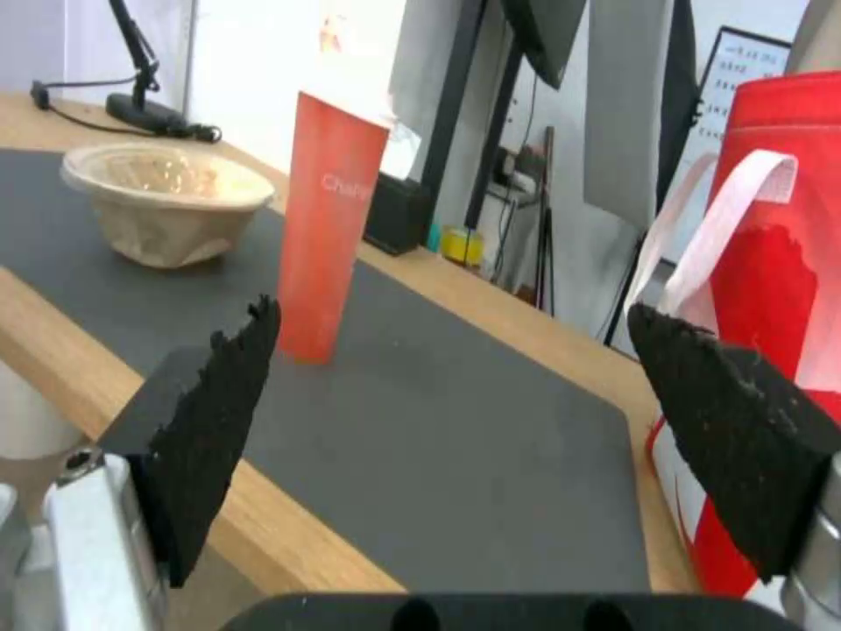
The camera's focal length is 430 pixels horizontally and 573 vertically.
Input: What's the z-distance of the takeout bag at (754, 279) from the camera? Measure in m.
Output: 0.266 meters from the camera.
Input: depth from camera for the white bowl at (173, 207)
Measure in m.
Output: Close to 0.389 meters.
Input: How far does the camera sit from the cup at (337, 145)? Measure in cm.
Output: Estimated at 32.5 centimeters.
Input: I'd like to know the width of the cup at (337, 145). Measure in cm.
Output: Best guess: 6.5 centimeters.
